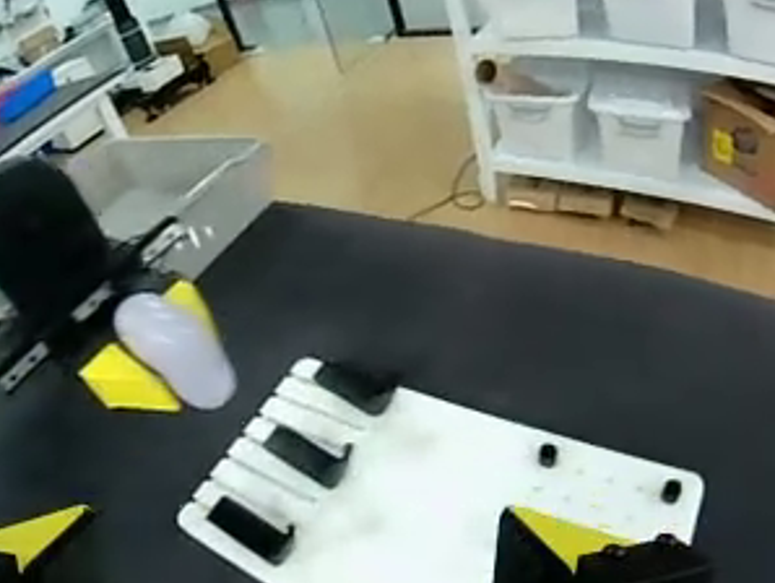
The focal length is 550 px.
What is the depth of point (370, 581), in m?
0.281
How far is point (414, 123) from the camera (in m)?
2.358
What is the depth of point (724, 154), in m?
1.200
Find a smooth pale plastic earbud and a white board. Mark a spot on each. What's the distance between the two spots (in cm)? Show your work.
Smooth pale plastic earbud: at (159, 329), depth ≈ 20.8 cm
White board: at (391, 555), depth ≈ 28.9 cm
Gap across the image ≈ 16.5 cm
Depth gap = 28.9 - 20.8 = 8.1 cm
Straight-line distance = √(gap across the image² + depth gap²) = √(16.5² + 8.1²) = 18.4 cm
